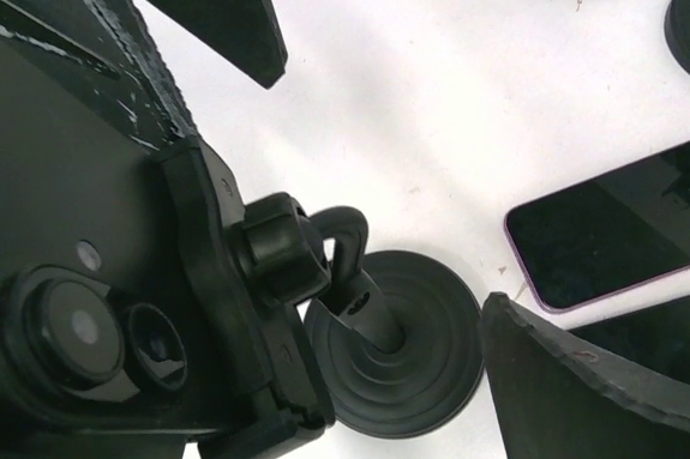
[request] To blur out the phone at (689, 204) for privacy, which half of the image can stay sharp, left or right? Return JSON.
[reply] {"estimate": "left"}
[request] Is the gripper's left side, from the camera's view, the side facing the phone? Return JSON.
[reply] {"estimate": "no"}
